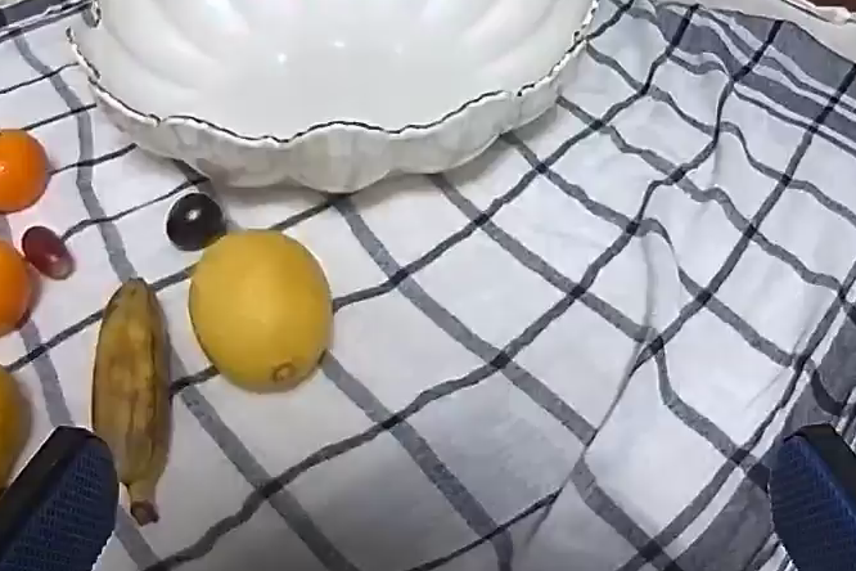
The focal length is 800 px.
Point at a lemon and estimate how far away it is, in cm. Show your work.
Position in the image: (261, 309)
Edge pixels: (260, 230), (260, 392)
Size in the image = 392 - 230 = 162 px
Physical size ≈ 6.1 cm
Depth = focal length * physical size / size in the image = 800 * 6.1 / 162 = 30.1 cm
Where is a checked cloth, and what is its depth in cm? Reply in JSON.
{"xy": [561, 345], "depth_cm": 32.1}
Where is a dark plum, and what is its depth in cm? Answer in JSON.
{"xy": [194, 219], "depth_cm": 35.2}
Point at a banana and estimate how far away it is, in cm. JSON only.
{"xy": [133, 390], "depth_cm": 27.3}
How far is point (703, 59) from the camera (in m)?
0.48
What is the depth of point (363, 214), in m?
0.38
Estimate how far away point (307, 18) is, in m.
0.52
